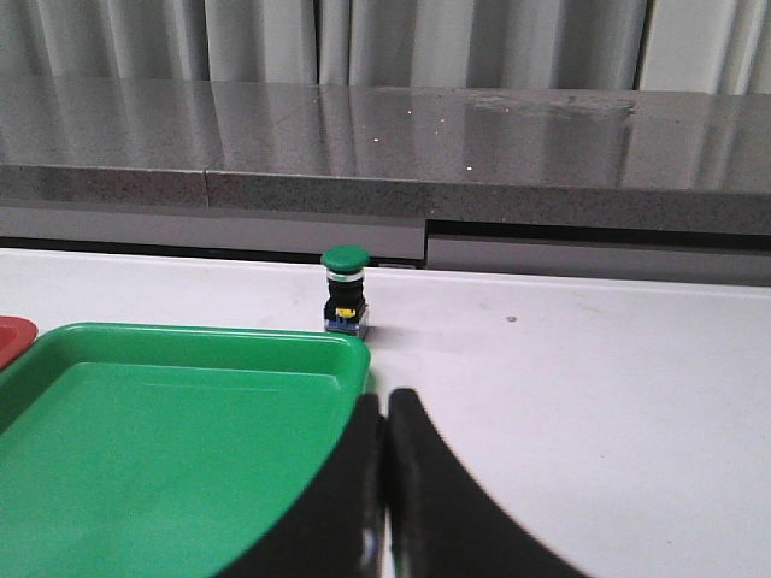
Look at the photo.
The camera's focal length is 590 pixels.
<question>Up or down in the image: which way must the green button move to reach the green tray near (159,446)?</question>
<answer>down</answer>
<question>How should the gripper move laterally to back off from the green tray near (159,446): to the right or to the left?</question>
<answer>right</answer>
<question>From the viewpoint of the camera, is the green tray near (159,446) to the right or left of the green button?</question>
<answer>left</answer>
